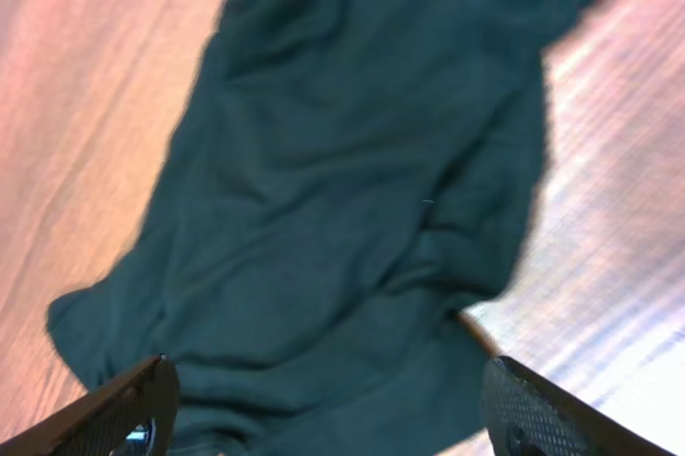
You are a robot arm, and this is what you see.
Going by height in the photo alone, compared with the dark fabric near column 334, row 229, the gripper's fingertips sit lower.
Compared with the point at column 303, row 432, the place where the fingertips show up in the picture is higher.
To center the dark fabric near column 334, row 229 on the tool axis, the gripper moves 0.3 centimeters to the right and 4.4 centimeters down.
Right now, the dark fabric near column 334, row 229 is 18.0 centimeters from the gripper tips.
